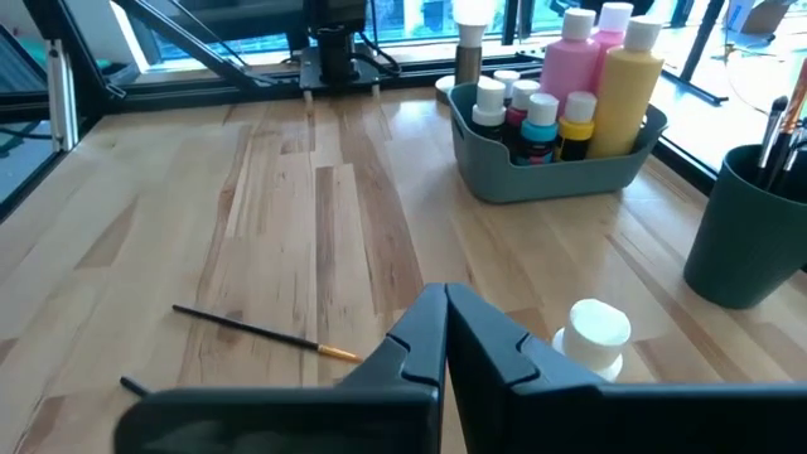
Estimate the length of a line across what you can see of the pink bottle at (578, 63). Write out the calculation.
True span ~ 4.9 cm
Endpoints: (545, 57), (597, 67)
Apparent span = sqrt((597 - 545)**2 + (67 - 57)**2) = 53 px
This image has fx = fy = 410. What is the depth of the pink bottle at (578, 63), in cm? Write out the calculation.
Depth = focal length * true span / apparent span = 410 * 4.9 / 53 = 37.9 cm
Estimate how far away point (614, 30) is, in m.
0.393
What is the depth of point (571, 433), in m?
0.041
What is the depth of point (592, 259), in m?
0.361
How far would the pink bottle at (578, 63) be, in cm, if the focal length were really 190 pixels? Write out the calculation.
Depth = focal length * true span / apparent span = 190 * 4.9 / 53 = 17.6 cm
